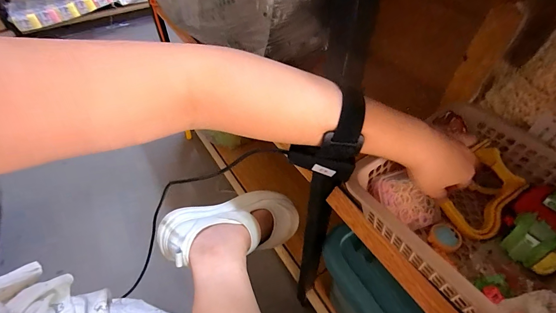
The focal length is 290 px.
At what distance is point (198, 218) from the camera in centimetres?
47.6

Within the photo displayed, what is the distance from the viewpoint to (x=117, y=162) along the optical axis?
3.772 feet

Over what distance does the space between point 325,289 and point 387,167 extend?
473 millimetres

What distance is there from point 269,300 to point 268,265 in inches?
3.75

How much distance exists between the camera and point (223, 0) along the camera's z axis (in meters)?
0.57

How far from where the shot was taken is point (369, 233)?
1.230 ft

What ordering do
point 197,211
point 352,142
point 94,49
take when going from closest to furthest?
point 94,49 → point 352,142 → point 197,211

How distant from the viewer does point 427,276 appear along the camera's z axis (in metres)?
0.32

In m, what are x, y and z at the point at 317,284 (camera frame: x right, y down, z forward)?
(0.100, 0.324, 0.731)

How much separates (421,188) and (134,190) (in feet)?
3.70

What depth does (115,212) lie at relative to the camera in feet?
3.72

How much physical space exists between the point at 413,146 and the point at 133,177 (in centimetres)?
115.1

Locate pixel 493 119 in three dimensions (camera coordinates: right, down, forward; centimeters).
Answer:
(30.2, -5.2, 40.4)

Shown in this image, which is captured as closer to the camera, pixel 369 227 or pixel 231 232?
pixel 369 227

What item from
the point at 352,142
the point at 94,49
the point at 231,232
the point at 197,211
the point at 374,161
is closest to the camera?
the point at 94,49

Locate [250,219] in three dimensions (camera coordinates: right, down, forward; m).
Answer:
(-0.045, 0.102, 0.464)

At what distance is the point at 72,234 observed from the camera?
1.08 meters

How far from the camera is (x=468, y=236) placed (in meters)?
0.35

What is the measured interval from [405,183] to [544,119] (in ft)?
0.63

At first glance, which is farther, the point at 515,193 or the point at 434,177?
the point at 515,193

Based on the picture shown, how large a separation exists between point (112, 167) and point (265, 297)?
0.79 m

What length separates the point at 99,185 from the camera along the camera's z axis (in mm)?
1135
